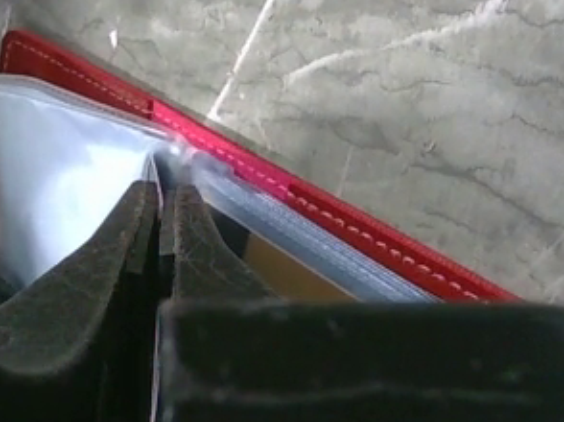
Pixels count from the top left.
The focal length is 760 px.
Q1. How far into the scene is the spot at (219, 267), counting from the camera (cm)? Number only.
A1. 9.9

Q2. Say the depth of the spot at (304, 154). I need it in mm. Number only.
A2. 155

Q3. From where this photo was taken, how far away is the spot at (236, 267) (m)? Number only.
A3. 0.099

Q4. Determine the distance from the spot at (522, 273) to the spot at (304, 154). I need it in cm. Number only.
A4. 4.7

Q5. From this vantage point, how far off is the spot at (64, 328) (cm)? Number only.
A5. 7.8

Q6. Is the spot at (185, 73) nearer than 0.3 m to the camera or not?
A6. yes

